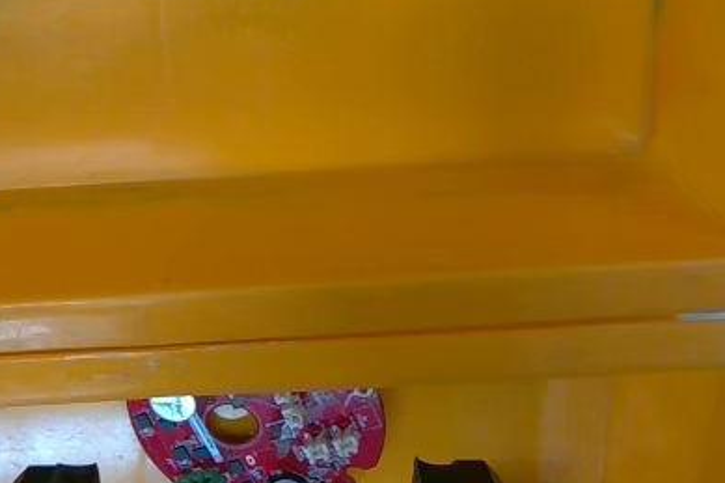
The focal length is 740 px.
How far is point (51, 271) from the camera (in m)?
0.194
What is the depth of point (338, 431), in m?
0.250
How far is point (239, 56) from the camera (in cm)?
22.8
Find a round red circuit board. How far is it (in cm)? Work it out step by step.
Position in the image: (317, 439)
Opposite edges: (154, 460), (381, 451)
Span in the image = √((381 - 154)² + (460 - 451)²) = 227 px
Actual span ≈ 8.4 cm
Distance = focal length × actual span / span in the image = 740 × 8.4 / 227 = 27.4 cm
